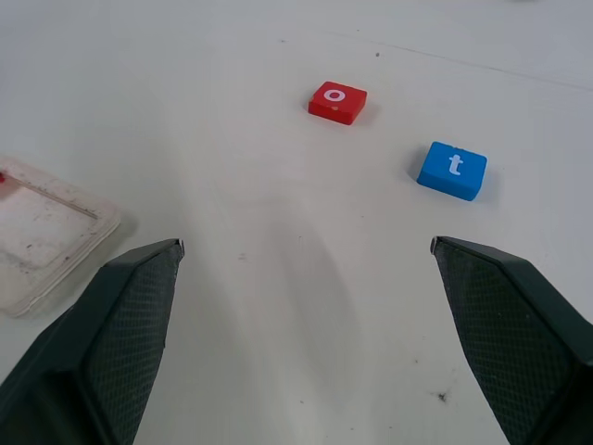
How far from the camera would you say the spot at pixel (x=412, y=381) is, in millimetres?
~125 millimetres

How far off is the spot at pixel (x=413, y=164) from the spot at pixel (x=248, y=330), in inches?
~5.1 inches

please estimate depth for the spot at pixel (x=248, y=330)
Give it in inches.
~5.5 inches

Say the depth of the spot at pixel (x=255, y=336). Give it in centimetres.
~13.7 centimetres

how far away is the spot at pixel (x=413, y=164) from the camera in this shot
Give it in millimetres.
~203 millimetres

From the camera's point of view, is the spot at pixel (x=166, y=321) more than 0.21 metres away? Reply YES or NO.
NO

